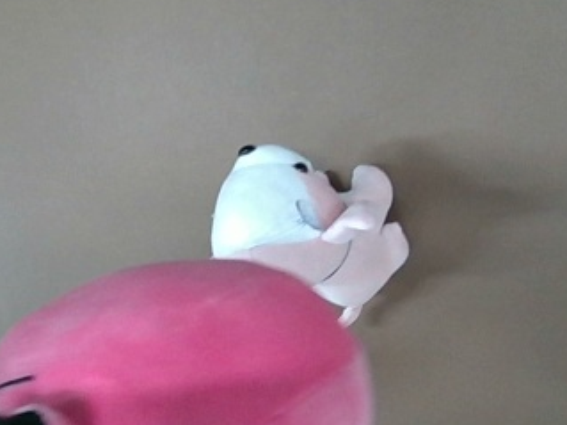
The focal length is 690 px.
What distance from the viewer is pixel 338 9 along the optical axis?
23.84 inches

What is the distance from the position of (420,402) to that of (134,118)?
415mm

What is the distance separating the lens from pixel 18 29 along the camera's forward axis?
80.7cm

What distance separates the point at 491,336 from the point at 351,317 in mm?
122

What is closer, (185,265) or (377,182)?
(185,265)

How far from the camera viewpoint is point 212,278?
253 millimetres

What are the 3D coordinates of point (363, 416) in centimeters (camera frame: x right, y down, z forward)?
(2.9, 7.4, 24.4)

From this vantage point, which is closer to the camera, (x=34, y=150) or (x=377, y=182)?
(x=377, y=182)

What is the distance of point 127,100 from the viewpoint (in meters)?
0.745

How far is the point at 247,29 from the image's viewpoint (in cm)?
65.3

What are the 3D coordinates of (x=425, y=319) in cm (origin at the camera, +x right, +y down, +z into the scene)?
(12.8, 9.6, 62.0)

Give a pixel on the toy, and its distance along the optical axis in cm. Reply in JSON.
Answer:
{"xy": [198, 420], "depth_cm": 22.0}

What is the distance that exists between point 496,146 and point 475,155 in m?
0.019

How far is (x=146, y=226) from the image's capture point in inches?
30.14

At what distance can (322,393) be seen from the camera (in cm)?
23.4

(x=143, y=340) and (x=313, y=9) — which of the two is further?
(x=313, y=9)

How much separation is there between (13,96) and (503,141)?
58.0 centimetres

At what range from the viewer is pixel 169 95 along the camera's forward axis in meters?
0.714
